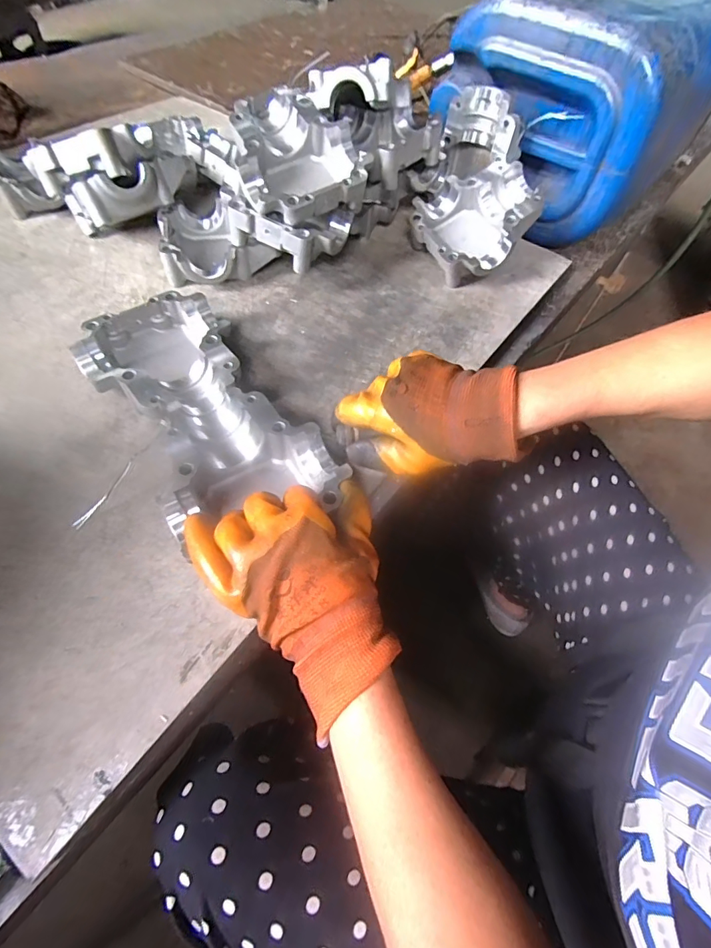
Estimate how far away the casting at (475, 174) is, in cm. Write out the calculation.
Edges: (475, 86), (475, 277)
Physical size: about 24.4 cm
Size in pixels = 277 - 86 = 191 px
Focal length: about 440 px
Depth = focal length * physical size / size in pixels = 440 * 24.4 / 191 = 56.2 cm
